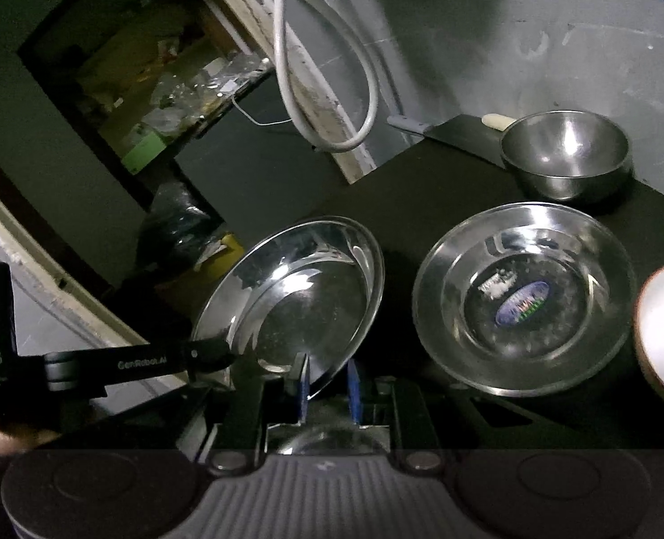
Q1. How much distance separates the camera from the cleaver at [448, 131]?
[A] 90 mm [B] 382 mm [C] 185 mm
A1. [B]

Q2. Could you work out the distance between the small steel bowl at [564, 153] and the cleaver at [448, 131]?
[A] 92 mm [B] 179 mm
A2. [B]

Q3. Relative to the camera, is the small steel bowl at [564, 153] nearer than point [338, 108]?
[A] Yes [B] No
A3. [A]

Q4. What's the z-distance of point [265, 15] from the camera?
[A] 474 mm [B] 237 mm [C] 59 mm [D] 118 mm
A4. [A]

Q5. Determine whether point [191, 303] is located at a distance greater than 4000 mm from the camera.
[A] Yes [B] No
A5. [B]

